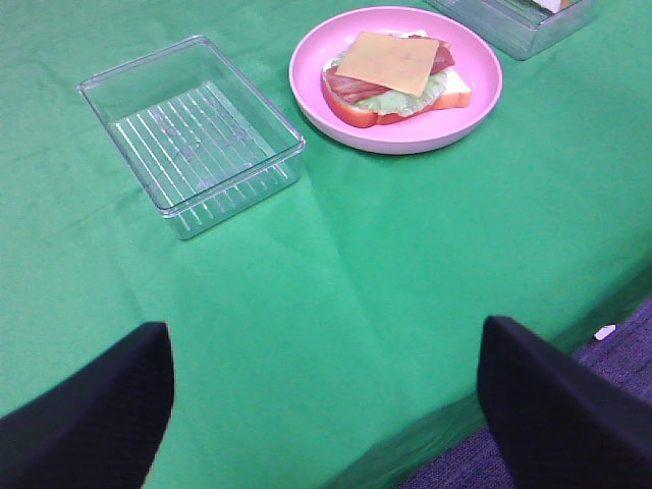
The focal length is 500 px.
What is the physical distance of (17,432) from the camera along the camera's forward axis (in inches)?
2.87

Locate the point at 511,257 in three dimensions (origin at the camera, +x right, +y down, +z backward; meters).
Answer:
(0.153, 0.029, -0.411)

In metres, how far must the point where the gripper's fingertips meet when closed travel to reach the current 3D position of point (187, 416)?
0.258

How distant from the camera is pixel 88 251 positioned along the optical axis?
1.378 feet

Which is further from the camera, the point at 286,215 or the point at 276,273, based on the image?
the point at 286,215

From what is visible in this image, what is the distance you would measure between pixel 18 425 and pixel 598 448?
0.085 meters

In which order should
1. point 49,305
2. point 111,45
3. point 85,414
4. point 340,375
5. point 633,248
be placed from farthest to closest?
point 111,45
point 633,248
point 49,305
point 340,375
point 85,414

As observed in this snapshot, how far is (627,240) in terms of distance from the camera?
421 mm

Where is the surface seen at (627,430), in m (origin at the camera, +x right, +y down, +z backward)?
(0.043, 0.030, -0.072)

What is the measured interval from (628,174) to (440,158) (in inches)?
6.58

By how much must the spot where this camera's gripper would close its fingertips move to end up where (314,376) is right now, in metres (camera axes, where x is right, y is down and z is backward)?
(-0.007, 0.077, -0.234)

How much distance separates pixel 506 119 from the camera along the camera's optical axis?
504mm

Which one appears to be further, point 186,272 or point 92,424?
point 186,272

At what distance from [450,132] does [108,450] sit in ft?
1.364

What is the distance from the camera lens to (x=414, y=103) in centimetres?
48.6

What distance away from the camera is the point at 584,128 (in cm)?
49.4

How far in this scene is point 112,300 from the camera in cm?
39.3

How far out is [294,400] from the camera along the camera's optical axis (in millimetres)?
346

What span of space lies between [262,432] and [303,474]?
0.037 meters

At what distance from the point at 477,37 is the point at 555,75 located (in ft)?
0.312

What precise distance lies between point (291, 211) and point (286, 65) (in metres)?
0.201

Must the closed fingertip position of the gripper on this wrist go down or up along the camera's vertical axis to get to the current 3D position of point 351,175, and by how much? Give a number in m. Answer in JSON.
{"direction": "up", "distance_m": 0.075}

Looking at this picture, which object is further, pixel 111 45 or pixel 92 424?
pixel 111 45

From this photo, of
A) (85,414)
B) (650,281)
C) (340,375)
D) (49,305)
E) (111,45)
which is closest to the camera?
(85,414)

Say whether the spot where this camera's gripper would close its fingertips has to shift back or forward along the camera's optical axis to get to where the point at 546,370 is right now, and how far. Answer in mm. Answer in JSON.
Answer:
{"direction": "back", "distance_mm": 29}

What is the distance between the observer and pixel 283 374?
0.356 m

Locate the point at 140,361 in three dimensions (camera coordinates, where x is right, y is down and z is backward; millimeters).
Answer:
(-36, 27, -100)
